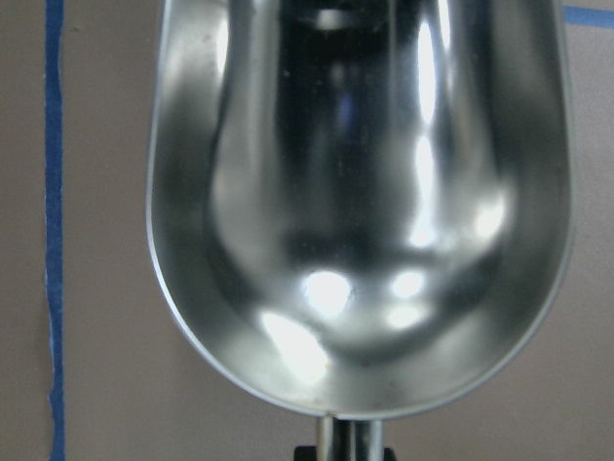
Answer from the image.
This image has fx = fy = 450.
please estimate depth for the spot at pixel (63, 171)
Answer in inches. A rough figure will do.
Around 10 inches.

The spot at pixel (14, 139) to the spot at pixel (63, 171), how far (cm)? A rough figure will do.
Around 3 centimetres.

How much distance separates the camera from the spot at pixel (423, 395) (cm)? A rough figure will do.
Around 14 centimetres.

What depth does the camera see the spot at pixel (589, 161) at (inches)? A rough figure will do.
Around 12 inches.

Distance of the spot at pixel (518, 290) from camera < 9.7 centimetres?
No.

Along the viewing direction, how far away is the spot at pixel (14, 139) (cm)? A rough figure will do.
Around 26 centimetres.

